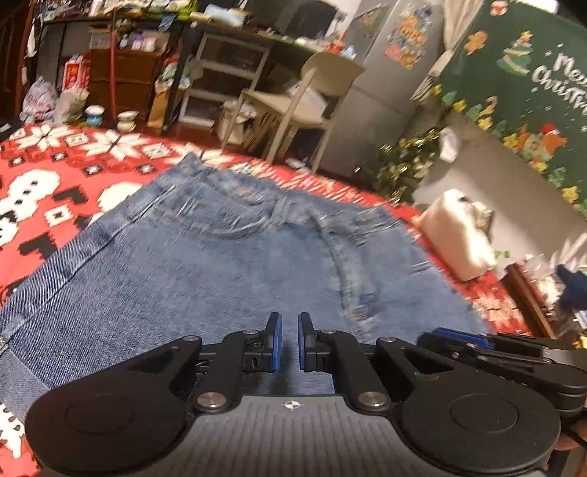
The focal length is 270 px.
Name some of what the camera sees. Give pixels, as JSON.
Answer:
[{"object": "red snowflake blanket", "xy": [55, 176]}]

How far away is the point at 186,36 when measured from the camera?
3.319ft

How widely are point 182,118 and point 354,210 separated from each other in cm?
173.6

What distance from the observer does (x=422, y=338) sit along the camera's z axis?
0.663 ft

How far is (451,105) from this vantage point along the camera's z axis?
1114 mm

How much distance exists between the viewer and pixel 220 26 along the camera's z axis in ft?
3.33

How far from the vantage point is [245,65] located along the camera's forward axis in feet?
4.86

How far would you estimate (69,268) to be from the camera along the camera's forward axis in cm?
15.1

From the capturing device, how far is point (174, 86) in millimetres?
1214

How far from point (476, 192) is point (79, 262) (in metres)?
1.56

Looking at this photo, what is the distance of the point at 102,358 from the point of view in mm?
125

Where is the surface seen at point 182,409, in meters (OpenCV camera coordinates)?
(-0.026, 0.036, 0.053)

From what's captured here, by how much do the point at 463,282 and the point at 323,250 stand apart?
0.29 m

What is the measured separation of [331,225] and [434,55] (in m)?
1.74

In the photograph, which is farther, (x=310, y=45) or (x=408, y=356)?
(x=310, y=45)

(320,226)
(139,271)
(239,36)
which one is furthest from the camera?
(239,36)

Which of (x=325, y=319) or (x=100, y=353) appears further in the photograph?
(x=325, y=319)

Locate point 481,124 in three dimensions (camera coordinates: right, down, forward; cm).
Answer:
(91.7, -64.1, 98.1)
